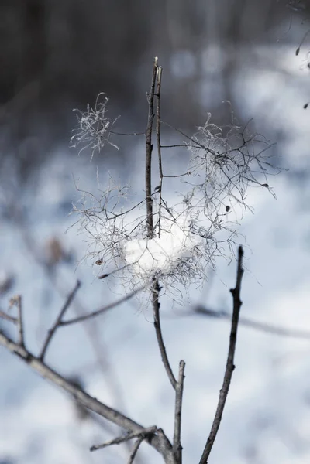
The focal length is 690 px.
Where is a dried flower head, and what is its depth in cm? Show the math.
Location: (93, 127)
Edge pixels: (91, 158), (103, 93)
Apparent size = sqrt((103 - 91)^2 + (158 - 93)^2) = 66 px
True size: about 5.1 cm
Depth = focal length * true size / apparent size = 690 * 5.1 / 66 = 53.3 cm
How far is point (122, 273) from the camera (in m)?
0.555
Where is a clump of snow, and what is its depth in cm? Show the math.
Location: (162, 248)
Edge pixels: (131, 265), (191, 232)
Apparent size = sqrt((191 - 131)^2 + (265 - 232)^2) = 68 px
True size: about 5.3 cm
Depth = focal length * true size / apparent size = 690 * 5.3 / 68 = 53.8 cm
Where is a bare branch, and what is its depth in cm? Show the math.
Location: (229, 361)
Edge pixels: (205, 463), (241, 247)
Apparent size = sqrt((241 - 205)^2 + (463 - 247)^2) = 219 px
True size: about 17.8 cm
Depth = focal length * true size / apparent size = 690 * 17.8 / 219 = 56.1 cm
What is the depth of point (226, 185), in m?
0.532
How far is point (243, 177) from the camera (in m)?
0.533
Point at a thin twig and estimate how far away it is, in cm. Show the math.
Location: (150, 208)
Edge pixels: (155, 59), (173, 387)
Apparent size = sqrt((173 - 155)^2 + (387 - 59)^2) = 328 px
True size: about 25.2 cm
Depth = focal length * true size / apparent size = 690 * 25.2 / 328 = 53.0 cm
